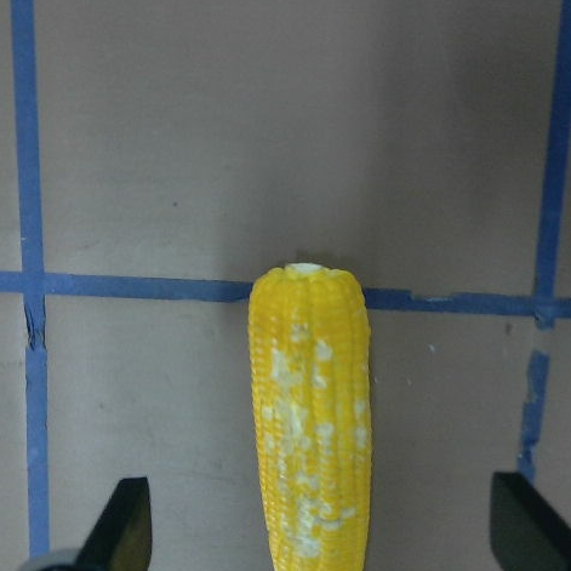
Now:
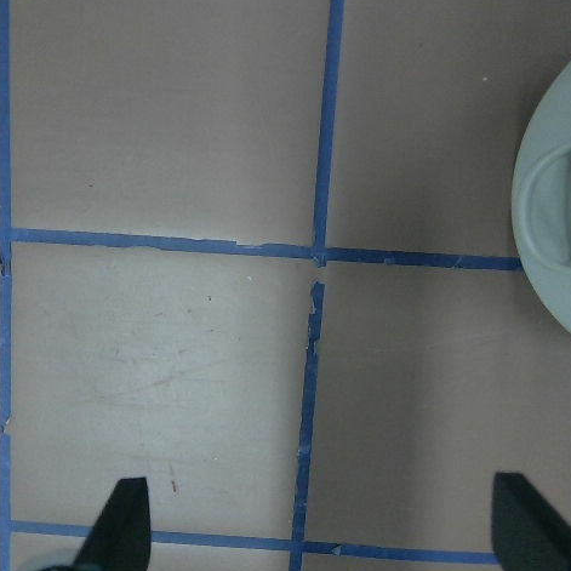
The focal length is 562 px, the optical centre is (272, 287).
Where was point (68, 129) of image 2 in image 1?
[138, 109]
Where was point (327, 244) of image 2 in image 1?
[557, 294]
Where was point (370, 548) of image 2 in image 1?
out of view
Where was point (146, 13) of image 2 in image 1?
out of view
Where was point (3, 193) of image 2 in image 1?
[29, 218]
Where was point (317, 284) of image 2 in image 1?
[537, 355]
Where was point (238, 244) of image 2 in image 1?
[414, 295]
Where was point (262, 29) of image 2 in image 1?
out of view
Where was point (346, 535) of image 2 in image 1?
out of view
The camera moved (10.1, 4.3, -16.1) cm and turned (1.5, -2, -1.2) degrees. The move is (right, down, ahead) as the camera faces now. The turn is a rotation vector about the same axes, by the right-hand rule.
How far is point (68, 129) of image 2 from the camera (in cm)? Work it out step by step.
In image 1: (138, 109)
Lens distortion: small
With the camera's turn undone = (138, 109) rotated by (-1.5, 2, 1.2) degrees = (163, 124)
Disparity in x = 163 - 68 = 95 px
Pixels from centre = 163 - 272 = -109 px
Depth = (focal length * move right - pixels from centre * move ahead) / disparity = (562 * 10.1 - (-109) * (-16.1)) / 95 = (5676.2 - 1754.9) / 95 = 3921.3 / 95 = 41.3 cm
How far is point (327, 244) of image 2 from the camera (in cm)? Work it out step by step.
In image 1: (557, 294)
Lens distortion: small
With the camera's turn undone = (557, 294) rotated by (-1.5, 2, 1.2) degrees = (582, 315)
Disparity in x = 582 - 327 = 255 px
Pixels from centre = 582 - 272 = 310 px
Depth = (focal length * move right - pixels from centre * move ahead) / disparity = (562 * 10.1 - 310 * (-16.1)) / 255 = (5676.2 - (-4991)) / 255 = 10667.2 / 255 = 41.8 cm
